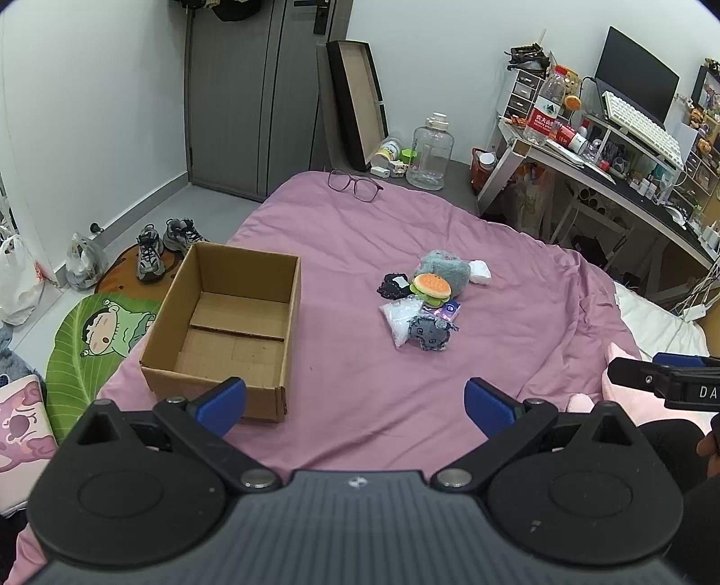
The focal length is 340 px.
Checking the point at (437, 284) against the point at (292, 100), the farther from the camera turns out to be the point at (292, 100).
Of the point at (547, 281) and the point at (346, 105), the more remote from the camera is the point at (346, 105).
Of the point at (167, 183) and the point at (374, 353), the more distant from the viewpoint is the point at (167, 183).
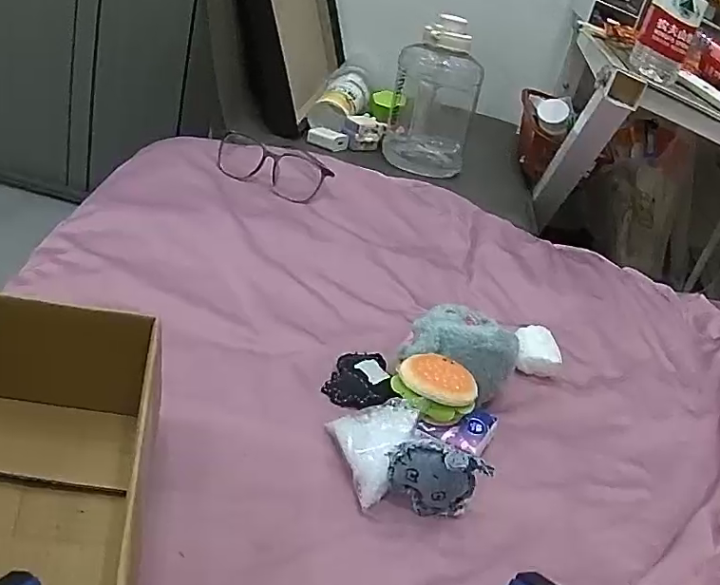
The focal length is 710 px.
Checking the point at (469, 229) against the point at (278, 299), the farther from the camera turns out to be the point at (469, 229).
Of the point at (246, 106) and the point at (164, 198), the more remote from the camera is the point at (246, 106).
Of the point at (464, 315) and the point at (634, 135), the more distant from the viewpoint is the point at (634, 135).
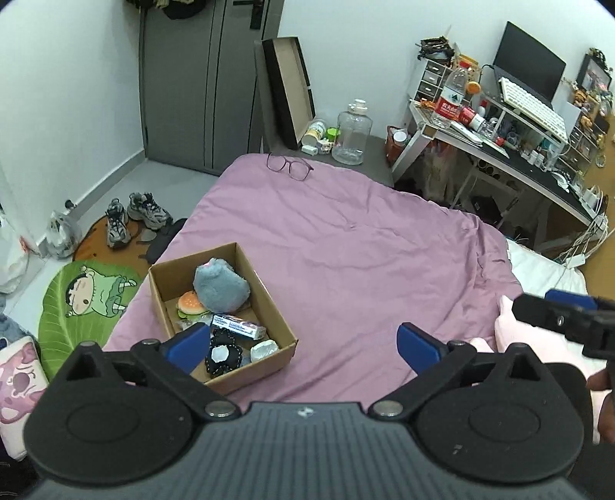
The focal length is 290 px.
Checking the point at (216, 73) against the point at (303, 479), the farther from the camera turns out to be the point at (216, 73).
Of the point at (132, 333) and the point at (129, 210), the more remote from the camera is the point at (129, 210).
Of the point at (297, 90) and the point at (333, 236), the more distant from the viewpoint is the point at (297, 90).
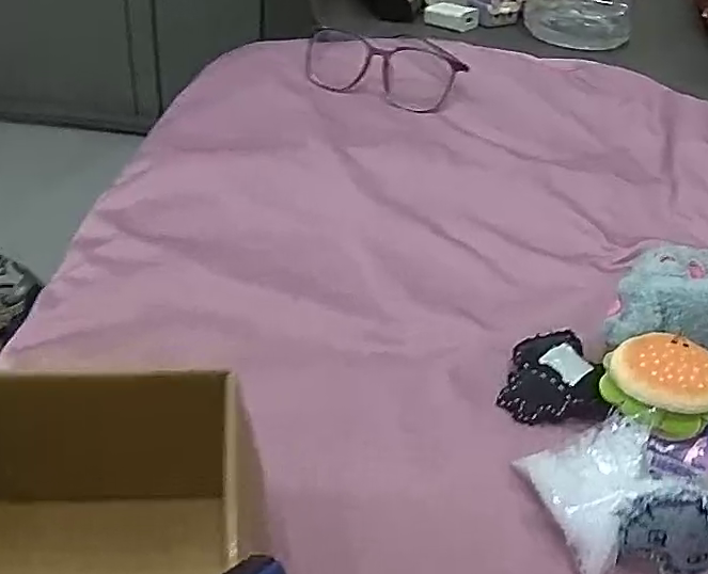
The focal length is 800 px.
Checking the point at (356, 338) against the point at (513, 499), the farther from the camera turns out to be the point at (356, 338).
Of the point at (636, 235) and the point at (455, 26), the more remote from the camera is the point at (455, 26).
Of the point at (629, 100) and the point at (523, 250), the more distant from the viewpoint is the point at (629, 100).
